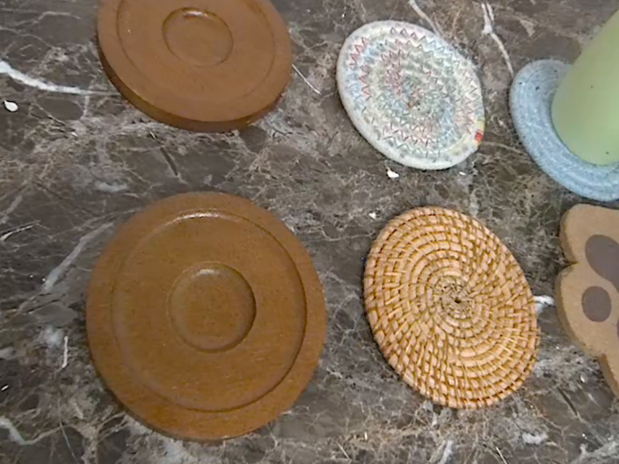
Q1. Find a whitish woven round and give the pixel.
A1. (410,95)

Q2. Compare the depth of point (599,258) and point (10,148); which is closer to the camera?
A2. Going with point (10,148).

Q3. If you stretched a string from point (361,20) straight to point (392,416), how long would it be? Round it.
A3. roughly 24 cm

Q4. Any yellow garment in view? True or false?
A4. False

